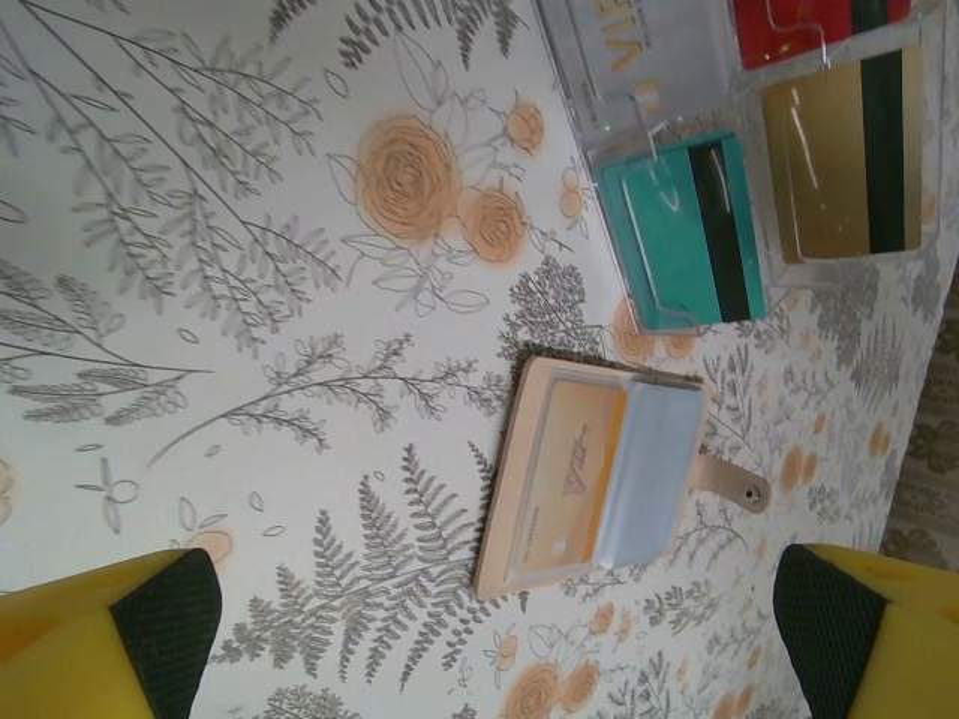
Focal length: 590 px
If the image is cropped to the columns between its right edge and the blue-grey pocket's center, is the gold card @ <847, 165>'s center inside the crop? Yes
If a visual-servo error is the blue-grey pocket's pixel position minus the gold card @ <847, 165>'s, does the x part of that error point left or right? Left
